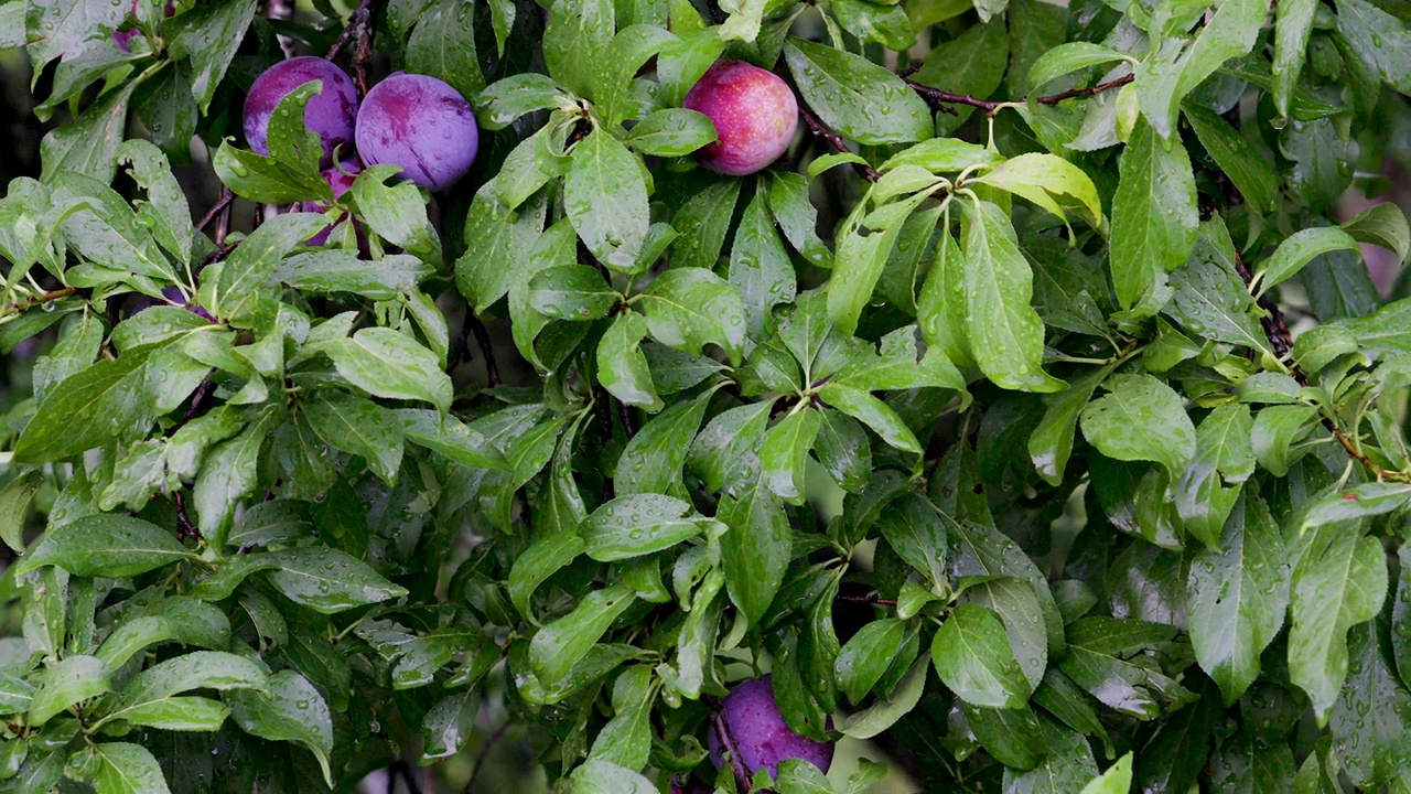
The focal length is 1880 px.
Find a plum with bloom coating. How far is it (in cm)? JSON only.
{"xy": [761, 732], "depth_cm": 73.2}
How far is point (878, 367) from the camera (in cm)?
64.5
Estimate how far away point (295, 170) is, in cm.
68.0
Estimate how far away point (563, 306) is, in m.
0.658
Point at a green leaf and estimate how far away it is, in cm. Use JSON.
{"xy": [1238, 598], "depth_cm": 65.2}
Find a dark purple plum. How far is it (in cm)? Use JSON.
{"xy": [418, 130], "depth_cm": 70.8}
